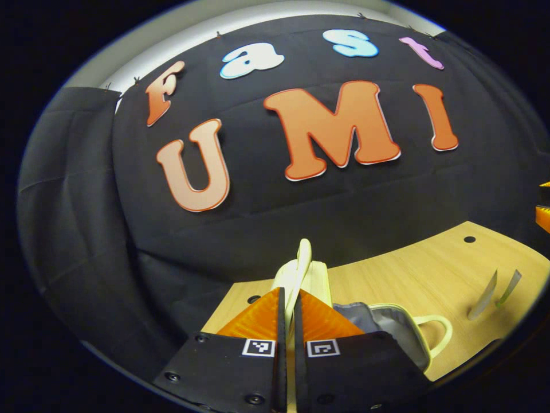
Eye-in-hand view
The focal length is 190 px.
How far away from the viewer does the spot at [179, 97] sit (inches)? 21.5 inches
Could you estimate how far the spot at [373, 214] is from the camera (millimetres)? 539 millimetres
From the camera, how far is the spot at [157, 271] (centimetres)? 70.9 centimetres
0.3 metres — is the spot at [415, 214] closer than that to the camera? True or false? False
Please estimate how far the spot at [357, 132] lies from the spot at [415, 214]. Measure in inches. 15.3 inches
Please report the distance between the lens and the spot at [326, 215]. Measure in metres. 0.569 metres
